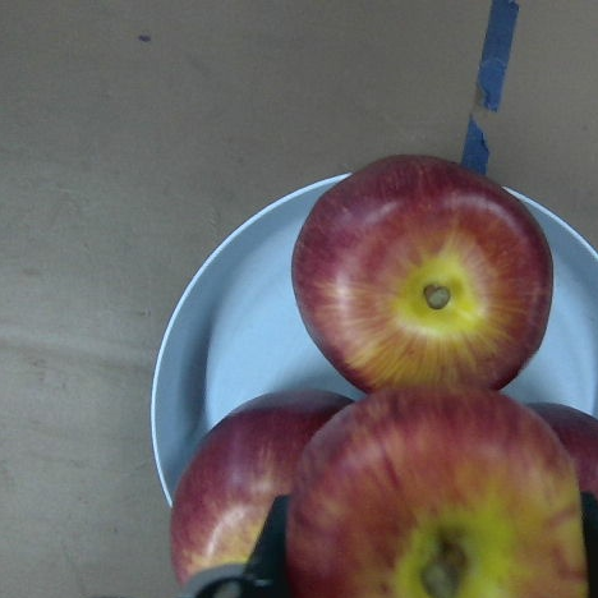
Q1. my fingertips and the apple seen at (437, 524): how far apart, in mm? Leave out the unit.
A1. 53

